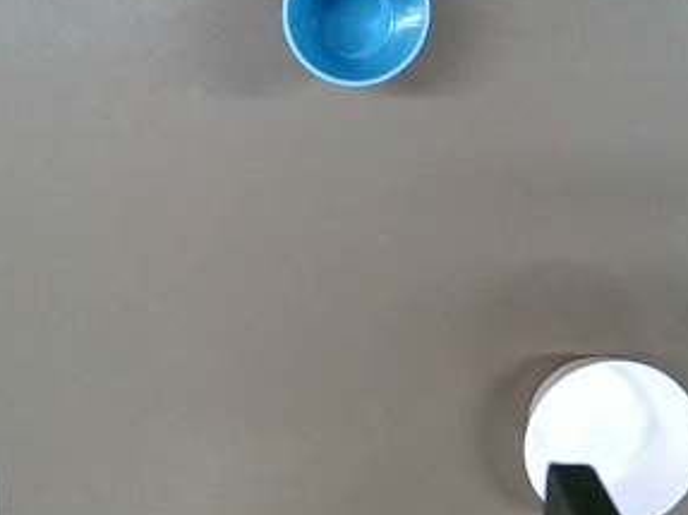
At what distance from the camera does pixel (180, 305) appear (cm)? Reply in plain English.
In this image, the depth of pixel (180, 305) is roughly 65.8 centimetres.
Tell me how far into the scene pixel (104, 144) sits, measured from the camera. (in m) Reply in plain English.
The distance from the camera to pixel (104, 144) is 0.633 metres.
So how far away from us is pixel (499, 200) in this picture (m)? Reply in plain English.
Pixel (499, 200) sits 0.643 metres from the camera.
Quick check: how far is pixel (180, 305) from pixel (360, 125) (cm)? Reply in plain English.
A straight line from pixel (180, 305) to pixel (360, 125) would be 17.8 centimetres long.
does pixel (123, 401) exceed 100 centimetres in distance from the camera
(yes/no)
no
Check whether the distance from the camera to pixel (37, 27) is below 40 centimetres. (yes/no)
no
